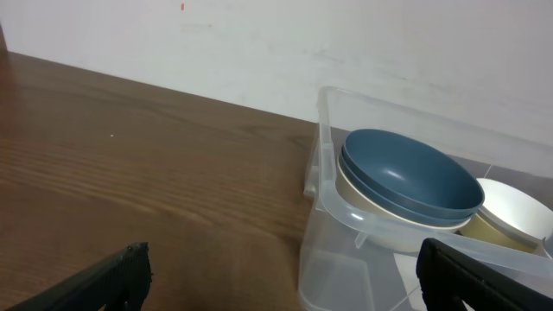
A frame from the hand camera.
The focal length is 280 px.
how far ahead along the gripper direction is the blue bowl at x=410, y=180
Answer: 10.5 in.
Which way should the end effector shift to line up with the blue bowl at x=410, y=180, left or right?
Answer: Right.
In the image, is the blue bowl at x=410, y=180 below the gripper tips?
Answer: No.
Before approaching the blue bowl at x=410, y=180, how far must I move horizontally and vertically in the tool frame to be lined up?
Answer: Right: 7.3 in; down: 5.1 in.
